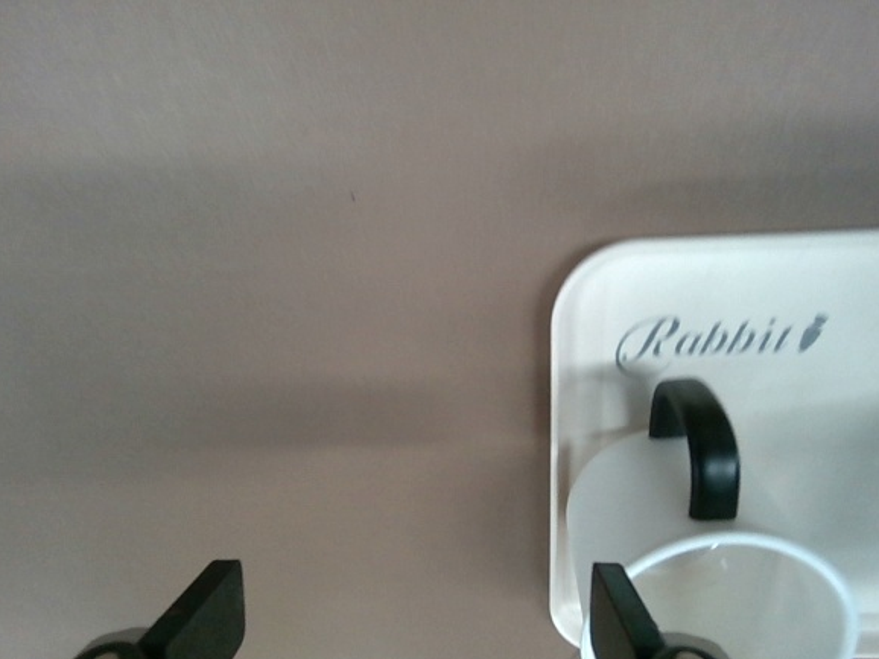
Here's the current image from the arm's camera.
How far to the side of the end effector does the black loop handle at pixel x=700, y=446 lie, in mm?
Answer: 94 millimeters to the right
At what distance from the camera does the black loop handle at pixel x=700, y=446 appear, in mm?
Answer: 199 millimeters
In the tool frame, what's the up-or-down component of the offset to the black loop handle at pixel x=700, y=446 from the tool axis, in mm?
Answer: 34 millimeters up
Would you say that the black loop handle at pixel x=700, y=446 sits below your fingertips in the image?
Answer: no
